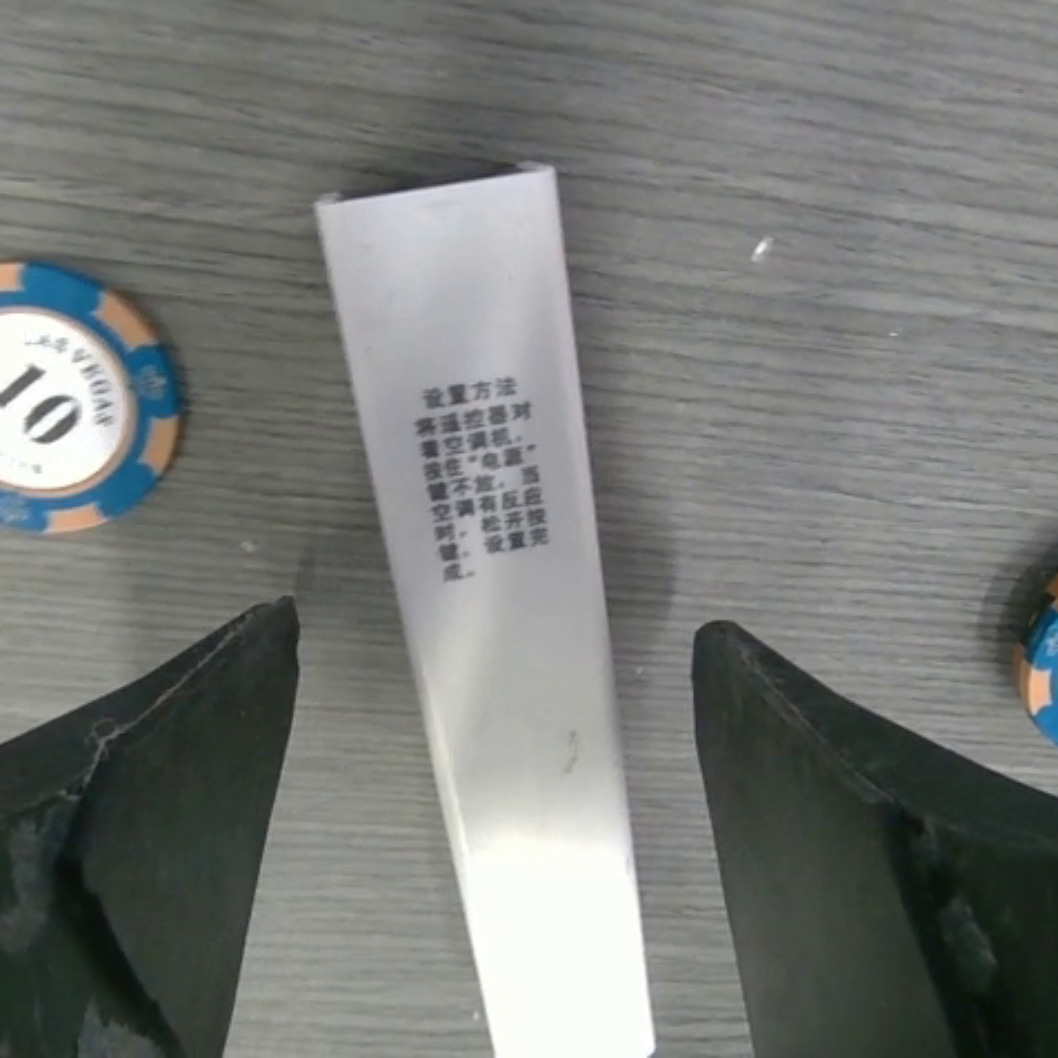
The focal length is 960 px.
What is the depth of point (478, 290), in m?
0.12
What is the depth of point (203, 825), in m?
0.11
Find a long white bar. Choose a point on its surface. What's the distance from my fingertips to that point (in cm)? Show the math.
Where the fingertips would meet: at (490, 637), depth ≈ 14.9 cm
Long white bar: at (447, 278), depth ≈ 11.7 cm
Forward = object depth - fingertip depth = 11.7 - 14.9 = -3.2 cm
Right of the fingertips ≈ -0.5 cm
Down from the fingertips ≈ -4.7 cm
Total distance = sqrt(forward^2 + right^2 + down^2) = sqrt((-3.2)^2 + (-0.5)^2 + (-4.7)^2) = 5.7 cm
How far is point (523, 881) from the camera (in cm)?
15.3
